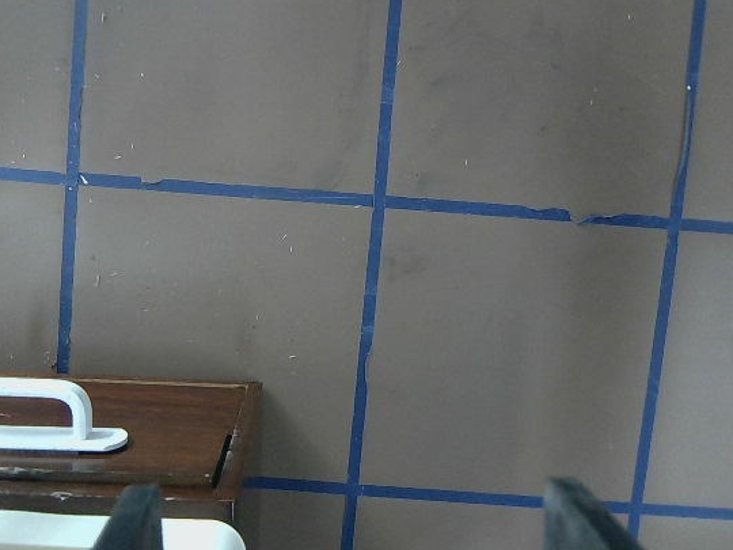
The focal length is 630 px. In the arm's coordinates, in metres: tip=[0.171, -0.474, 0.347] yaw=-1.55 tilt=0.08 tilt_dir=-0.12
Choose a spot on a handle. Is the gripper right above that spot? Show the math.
Handle: at (44, 437)
Spot straight below the gripper: (315, 330)
Offset right in the image ~ -0.162 m
Offset up in the image ~ -0.042 m
Image right, in the arm's axes = (cos(yaw), sin(yaw)) = (cos(-1.55), sin(-1.55)) = (0.021, -1.000)
Image up, in the arm's axes = (-sin(yaw), cos(yaw)) = (1.000, 0.021)
Move = offset right * image right + offset up * image up = -0.162 * (0.021, -1.000) + (-0.042) * (1.000, 0.021) = (-0.045, 0.161) m
New position = tip + move = (0.171, -0.474) + (-0.045, 0.161) = (0.126, -0.313) m
Length of the move = sqrt((-0.045)**2 + 0.161**2) = 0.167 m
Lined up (within 0.02 m)? 0.167 >= 0.02, so no
